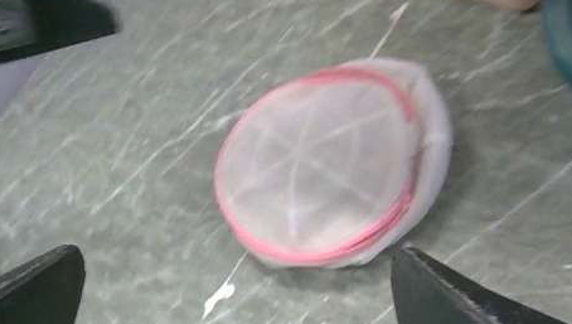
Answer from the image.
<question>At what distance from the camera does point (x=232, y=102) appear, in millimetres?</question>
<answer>About 542 millimetres.</answer>
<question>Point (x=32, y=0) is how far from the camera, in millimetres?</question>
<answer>About 268 millimetres.</answer>
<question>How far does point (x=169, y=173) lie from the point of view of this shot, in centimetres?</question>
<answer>About 52.9 centimetres.</answer>
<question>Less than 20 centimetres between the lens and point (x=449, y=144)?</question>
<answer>No.</answer>
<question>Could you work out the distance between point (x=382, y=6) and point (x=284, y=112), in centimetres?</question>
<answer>About 16.4 centimetres.</answer>
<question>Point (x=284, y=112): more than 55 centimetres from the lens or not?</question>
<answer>No.</answer>
